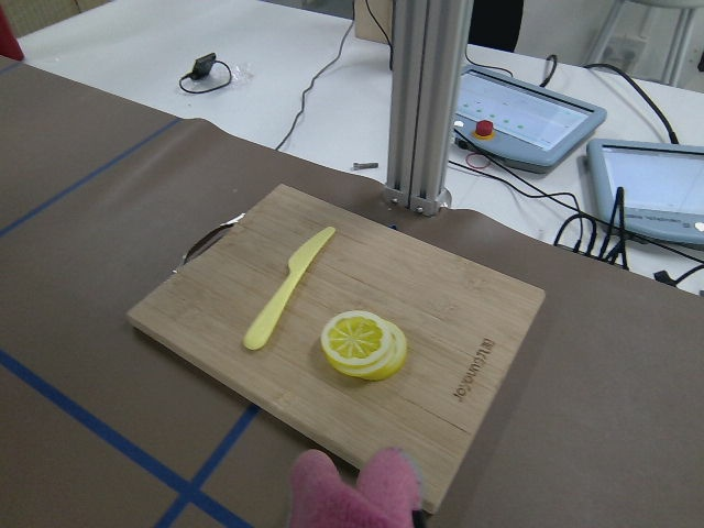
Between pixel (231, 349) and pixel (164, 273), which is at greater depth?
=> pixel (164, 273)
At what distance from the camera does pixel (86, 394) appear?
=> 441 millimeters
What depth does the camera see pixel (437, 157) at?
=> 538 millimeters
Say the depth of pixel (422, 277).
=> 509 millimeters
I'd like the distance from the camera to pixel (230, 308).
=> 485 millimeters
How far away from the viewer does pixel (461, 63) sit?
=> 476 millimeters
